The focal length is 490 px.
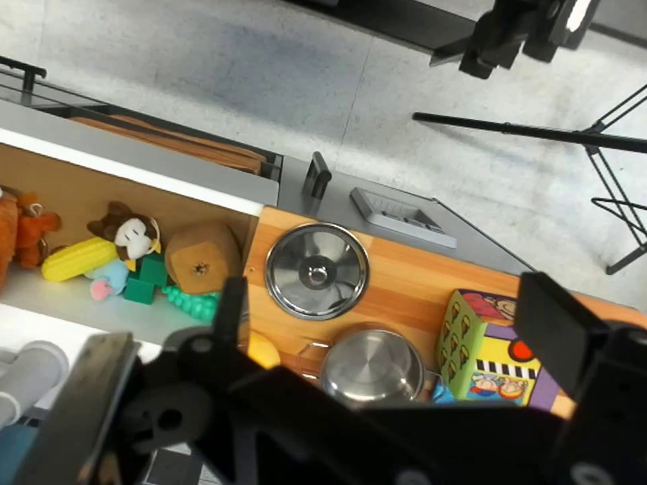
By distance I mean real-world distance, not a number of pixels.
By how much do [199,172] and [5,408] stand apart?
0.270 meters

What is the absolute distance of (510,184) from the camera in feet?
3.388

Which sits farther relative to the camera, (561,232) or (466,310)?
(561,232)

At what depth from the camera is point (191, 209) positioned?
0.528 meters

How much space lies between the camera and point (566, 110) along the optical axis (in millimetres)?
991

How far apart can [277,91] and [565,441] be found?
0.938m

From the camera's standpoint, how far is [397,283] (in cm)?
47.3

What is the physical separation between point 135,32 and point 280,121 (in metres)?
0.308

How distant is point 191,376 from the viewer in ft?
0.351

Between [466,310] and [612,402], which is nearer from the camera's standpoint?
[612,402]

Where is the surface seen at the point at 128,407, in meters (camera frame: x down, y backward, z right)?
(0.032, -0.096, -0.038)

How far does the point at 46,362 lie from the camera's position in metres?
0.459

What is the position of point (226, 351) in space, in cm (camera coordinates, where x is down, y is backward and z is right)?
(2.4, -10.6, -2.1)

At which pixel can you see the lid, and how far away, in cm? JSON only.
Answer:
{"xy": [317, 271], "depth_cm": 46.2}

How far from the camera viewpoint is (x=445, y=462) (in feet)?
0.245

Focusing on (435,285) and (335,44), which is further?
(335,44)

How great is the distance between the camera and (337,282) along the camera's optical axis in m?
0.466

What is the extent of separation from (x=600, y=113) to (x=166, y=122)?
0.843 metres
